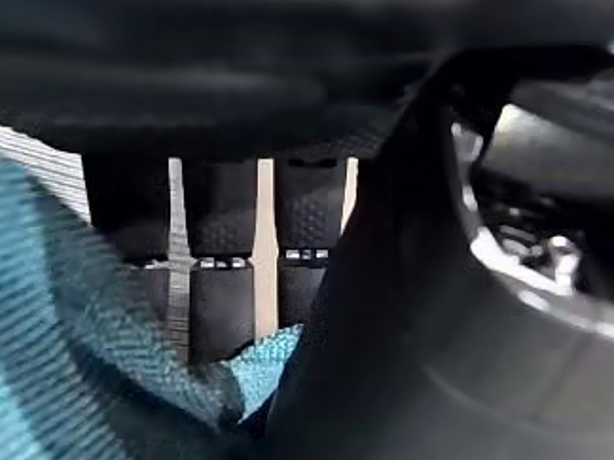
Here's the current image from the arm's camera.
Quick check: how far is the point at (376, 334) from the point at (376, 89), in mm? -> 32 mm.
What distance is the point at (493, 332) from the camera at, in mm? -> 66 mm.
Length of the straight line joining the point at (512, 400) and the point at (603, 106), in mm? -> 35 mm.
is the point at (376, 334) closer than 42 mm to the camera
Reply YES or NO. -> NO.
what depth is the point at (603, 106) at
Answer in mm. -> 65 mm.
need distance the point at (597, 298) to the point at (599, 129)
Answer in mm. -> 19 mm.
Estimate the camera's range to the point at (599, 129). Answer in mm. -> 66 mm.
